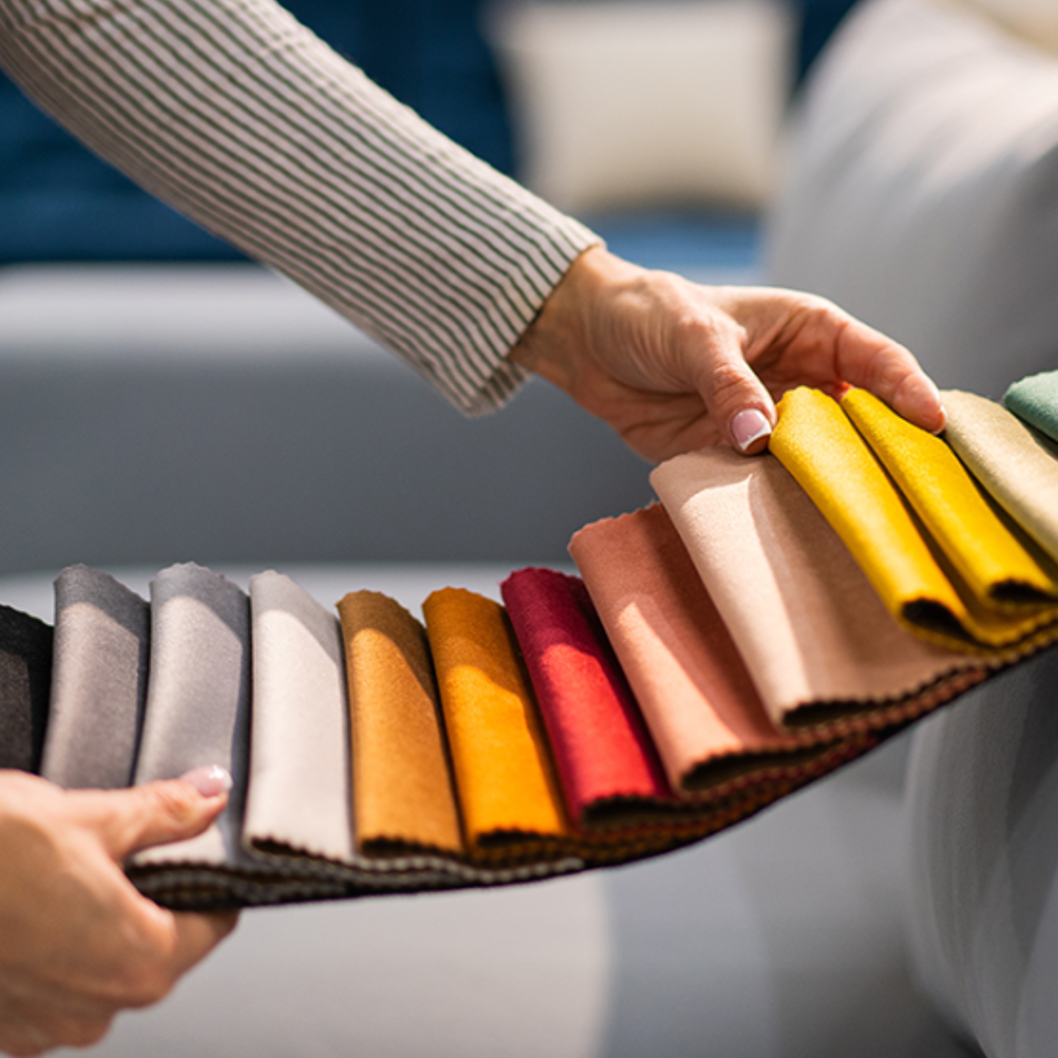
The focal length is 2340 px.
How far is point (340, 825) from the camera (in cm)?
72.3
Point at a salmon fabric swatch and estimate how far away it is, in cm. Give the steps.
Position in the image: (791, 592)
Endpoints: (680, 459), (879, 703)
Apparent size = √((879 − 680)² + (703 − 459)²) = 315 px
True size ≈ 10.3 cm
Depth = focal length × true size / apparent size = 2340 × 10.3 / 315 = 76.5 cm
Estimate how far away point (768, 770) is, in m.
0.718
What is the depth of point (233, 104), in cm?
98.1
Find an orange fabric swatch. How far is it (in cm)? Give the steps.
Position in the image: (675, 652)
Endpoints: (613, 518), (740, 778)
Apparent size = √((740 − 613)² + (778 − 518)²) = 289 px
True size ≈ 9.6 cm
Depth = focal length × true size / apparent size = 2340 × 9.6 / 289 = 77.7 cm
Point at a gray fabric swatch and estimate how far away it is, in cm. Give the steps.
Position in the image: (199, 699)
Endpoints: (195, 566), (203, 860)
Apparent size = √((203 − 195)² + (860 − 566)²) = 294 px
True size ≈ 9.9 cm
Depth = focal length × true size / apparent size = 2340 × 9.9 / 294 = 78.8 cm
